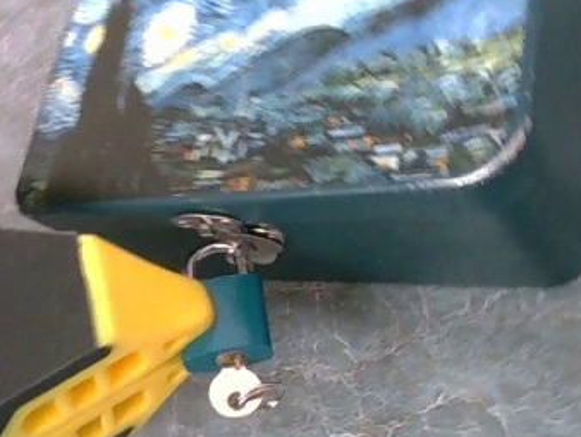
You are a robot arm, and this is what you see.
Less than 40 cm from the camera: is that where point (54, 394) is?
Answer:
Yes.
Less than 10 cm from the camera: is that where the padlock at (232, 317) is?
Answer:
No.
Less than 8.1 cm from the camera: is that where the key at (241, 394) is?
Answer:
No.
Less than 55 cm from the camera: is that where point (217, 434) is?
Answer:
Yes.
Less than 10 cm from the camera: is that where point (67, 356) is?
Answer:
No.
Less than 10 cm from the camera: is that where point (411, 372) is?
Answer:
No.
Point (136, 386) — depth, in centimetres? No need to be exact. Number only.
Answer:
17
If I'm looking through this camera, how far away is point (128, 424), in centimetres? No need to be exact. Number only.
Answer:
18
